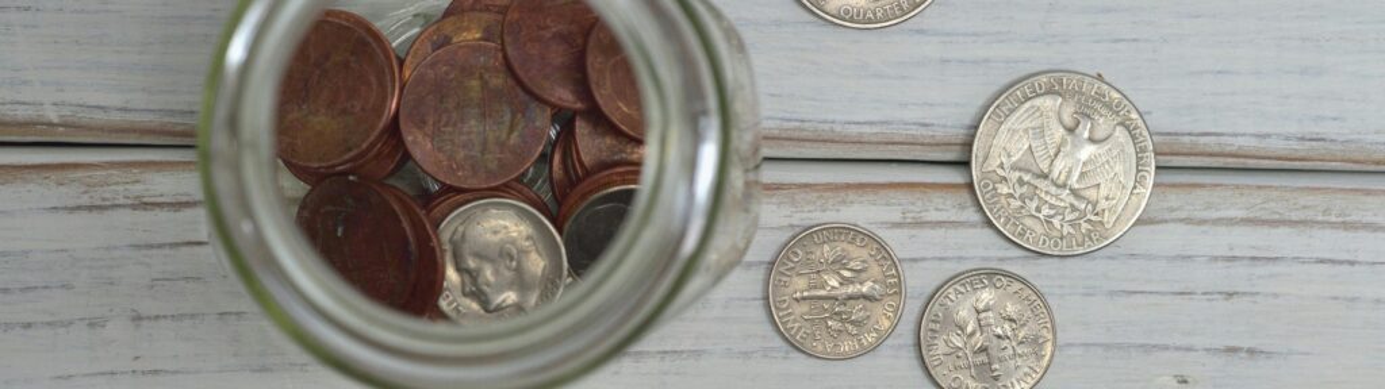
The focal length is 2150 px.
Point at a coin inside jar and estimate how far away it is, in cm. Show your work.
Location: (337, 93)
Endpoints: (310, 168), (363, 18)
Size in the image = √((363 - 310)² + (168 - 18)²) = 159 px
Physical size ≈ 1.8 cm
Depth = focal length · physical size / size in the image = 2150 · 1.8 / 159 = 24.3 cm
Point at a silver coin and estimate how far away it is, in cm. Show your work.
Location: (1062, 164)
Endpoints: (1004, 93), (1121, 234)
Size in the image = √((1121 - 1004)² + (234 - 93)²) = 183 px
Physical size ≈ 2.4 cm
Depth = focal length · physical size / size in the image = 2150 · 2.4 / 183 = 28.2 cm
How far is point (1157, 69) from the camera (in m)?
0.289
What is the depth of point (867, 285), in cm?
28.3
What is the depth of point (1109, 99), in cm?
28.6
